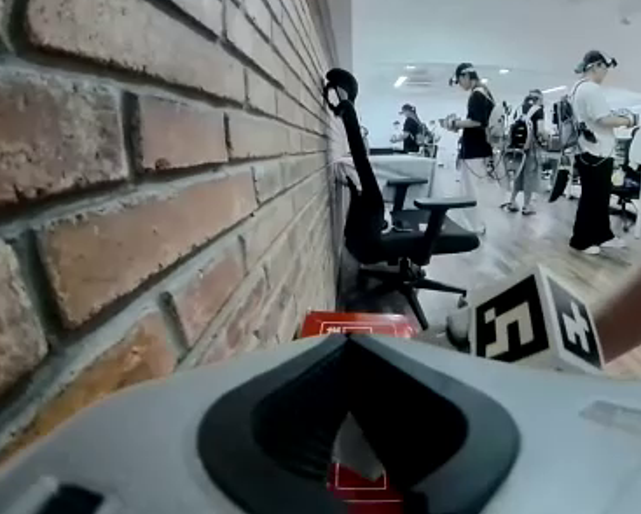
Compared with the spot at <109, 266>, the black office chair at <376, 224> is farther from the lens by 96.8 centimeters.
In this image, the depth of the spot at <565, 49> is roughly 233.3 centimeters.
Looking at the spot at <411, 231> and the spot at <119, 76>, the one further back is the spot at <411, 231>.
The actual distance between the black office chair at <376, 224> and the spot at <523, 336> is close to 98.5 centimeters.
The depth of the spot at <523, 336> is 12.1 centimeters.
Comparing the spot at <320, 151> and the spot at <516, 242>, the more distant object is the spot at <516, 242>.
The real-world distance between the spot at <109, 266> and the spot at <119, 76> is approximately 9.8 centimeters.
